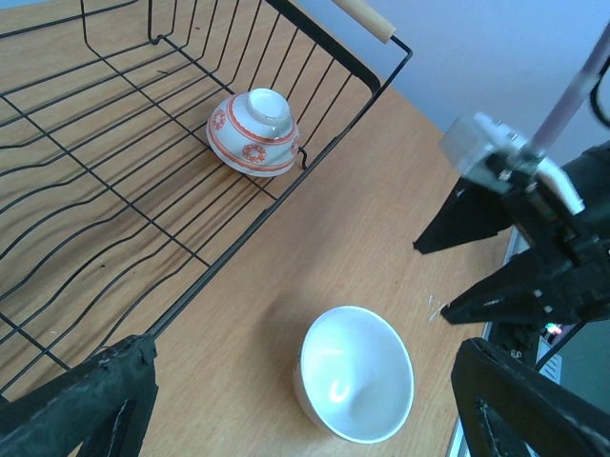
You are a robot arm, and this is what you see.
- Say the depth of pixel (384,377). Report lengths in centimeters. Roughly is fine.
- Somewhere near 36 centimeters.
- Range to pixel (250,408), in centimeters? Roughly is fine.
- 33 centimeters.
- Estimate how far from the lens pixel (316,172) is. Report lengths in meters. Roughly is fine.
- That's 0.51 meters.
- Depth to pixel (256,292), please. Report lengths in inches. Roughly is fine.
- About 15 inches.
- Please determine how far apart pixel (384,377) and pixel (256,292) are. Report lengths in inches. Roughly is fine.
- That's roughly 6 inches.
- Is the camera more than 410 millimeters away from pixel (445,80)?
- yes
